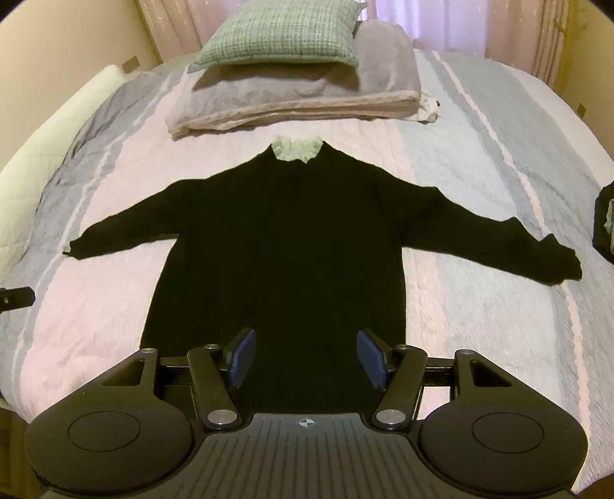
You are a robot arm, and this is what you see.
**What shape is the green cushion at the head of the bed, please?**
Roughly rectangular

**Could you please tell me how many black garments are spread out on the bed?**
One

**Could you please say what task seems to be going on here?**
Probably folding a garment

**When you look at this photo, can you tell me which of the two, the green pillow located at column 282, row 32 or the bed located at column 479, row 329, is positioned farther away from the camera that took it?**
The green pillow

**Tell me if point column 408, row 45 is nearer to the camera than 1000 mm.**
Yes

